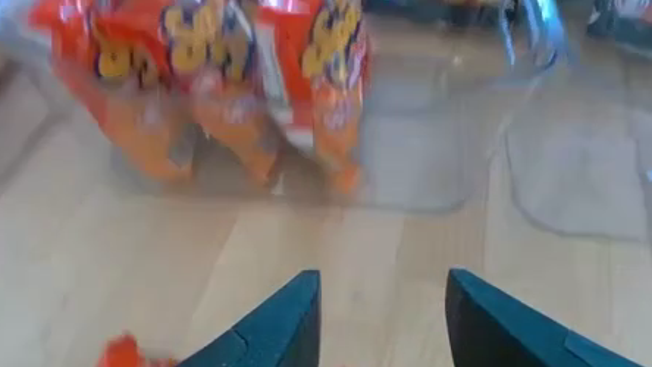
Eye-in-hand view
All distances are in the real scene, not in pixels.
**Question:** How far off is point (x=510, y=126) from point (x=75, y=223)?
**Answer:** Approximately 0.285 metres

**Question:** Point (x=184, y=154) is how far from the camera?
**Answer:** Approximately 0.270 metres

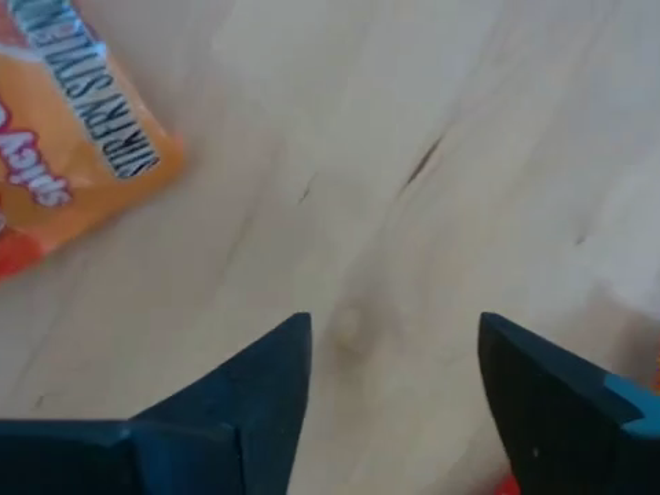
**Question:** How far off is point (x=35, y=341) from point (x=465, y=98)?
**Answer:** Approximately 0.198 metres

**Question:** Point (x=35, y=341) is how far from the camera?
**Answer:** Approximately 0.171 metres

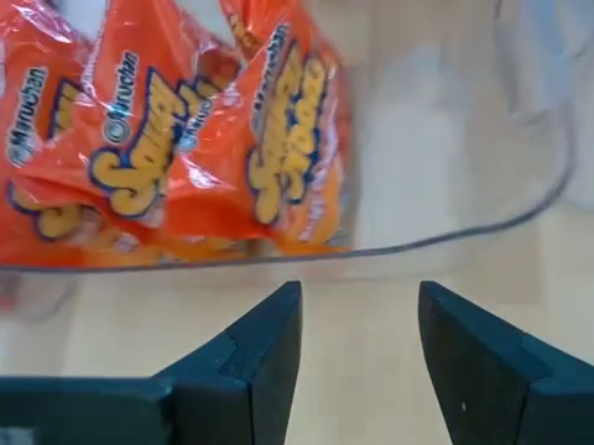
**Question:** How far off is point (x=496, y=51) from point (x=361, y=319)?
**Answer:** Approximately 0.196 metres

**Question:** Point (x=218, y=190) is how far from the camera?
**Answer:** Approximately 0.151 metres

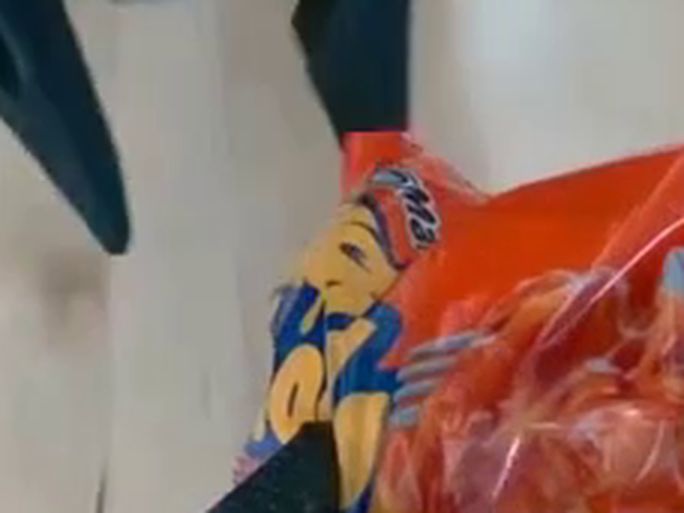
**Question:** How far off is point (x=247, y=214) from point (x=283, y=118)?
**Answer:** Approximately 0.042 metres

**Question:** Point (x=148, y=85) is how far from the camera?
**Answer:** Approximately 0.379 metres

